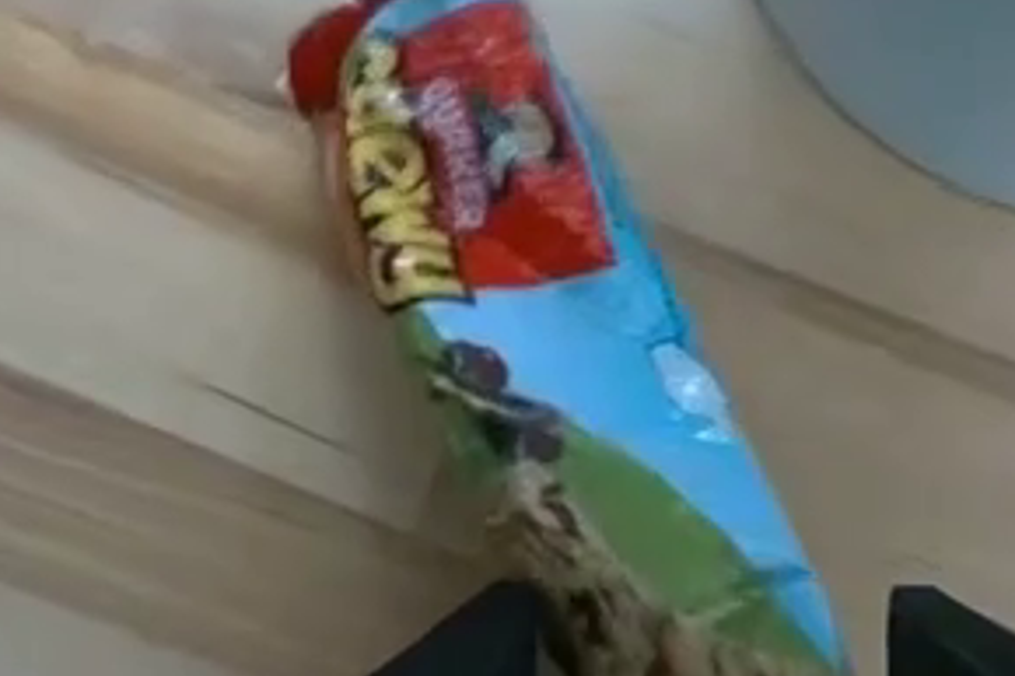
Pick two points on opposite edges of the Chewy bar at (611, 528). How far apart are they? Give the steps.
Actual size: about 2.8 cm
Edge pixels: (512, 565), (762, 474)
Size in pixels = sqrt((762 - 512)^2 + (565 - 474)^2) = 266 px
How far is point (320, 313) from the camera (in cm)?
13.7
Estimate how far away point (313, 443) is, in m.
0.132
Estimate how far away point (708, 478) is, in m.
0.115
